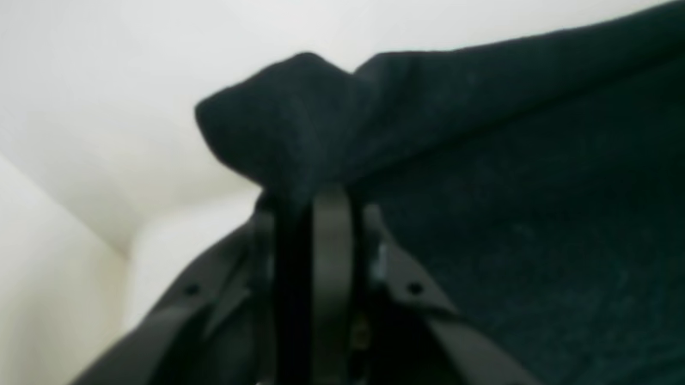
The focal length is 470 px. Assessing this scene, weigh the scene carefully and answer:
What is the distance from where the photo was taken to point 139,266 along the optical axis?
0.701 m

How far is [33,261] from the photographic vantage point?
23.29 inches

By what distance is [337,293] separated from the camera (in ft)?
0.309

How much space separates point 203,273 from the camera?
92 millimetres

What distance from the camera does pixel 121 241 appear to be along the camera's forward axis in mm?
733

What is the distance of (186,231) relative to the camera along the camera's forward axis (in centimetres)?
71.1

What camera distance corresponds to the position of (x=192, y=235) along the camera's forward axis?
701 mm

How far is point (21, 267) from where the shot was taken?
0.572 metres

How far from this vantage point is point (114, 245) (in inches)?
28.61
